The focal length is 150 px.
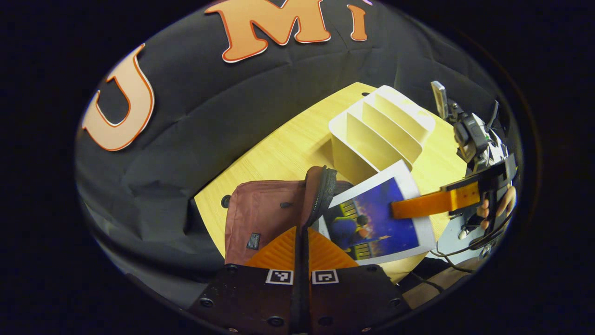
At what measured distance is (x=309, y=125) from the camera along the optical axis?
549 millimetres

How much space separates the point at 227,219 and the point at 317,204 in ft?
0.880

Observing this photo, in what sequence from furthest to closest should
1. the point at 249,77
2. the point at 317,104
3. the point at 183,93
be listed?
the point at 317,104 → the point at 249,77 → the point at 183,93

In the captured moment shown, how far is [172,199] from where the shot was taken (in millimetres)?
382

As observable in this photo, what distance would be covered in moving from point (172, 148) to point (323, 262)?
41.7 centimetres

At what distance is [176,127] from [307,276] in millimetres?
393

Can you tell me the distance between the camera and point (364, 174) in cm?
32.0

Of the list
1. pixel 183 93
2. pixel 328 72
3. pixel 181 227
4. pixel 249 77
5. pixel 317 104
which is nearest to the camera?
pixel 183 93

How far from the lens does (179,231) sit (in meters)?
0.350

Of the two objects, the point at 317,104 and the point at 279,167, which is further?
the point at 317,104

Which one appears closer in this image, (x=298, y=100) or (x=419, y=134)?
(x=419, y=134)

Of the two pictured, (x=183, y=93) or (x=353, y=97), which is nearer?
(x=183, y=93)

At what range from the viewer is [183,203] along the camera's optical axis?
418 millimetres

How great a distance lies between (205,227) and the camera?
0.439 metres

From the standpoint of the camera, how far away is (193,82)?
0.204 m

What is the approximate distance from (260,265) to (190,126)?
366 millimetres

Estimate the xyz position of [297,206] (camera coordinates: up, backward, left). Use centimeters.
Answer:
(-9.3, -32.4, 0.0)

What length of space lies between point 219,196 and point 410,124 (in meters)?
0.664

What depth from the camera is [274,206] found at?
33.0 centimetres

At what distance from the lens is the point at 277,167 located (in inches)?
19.25

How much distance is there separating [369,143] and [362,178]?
102 mm

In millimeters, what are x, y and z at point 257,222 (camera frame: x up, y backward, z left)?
(-137, -315, 92)

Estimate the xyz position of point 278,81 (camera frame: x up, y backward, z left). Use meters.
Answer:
(0.296, -0.361, 0.055)
